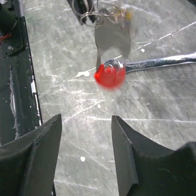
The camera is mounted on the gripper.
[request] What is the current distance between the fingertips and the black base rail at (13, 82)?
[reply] Close to 36.9 cm.
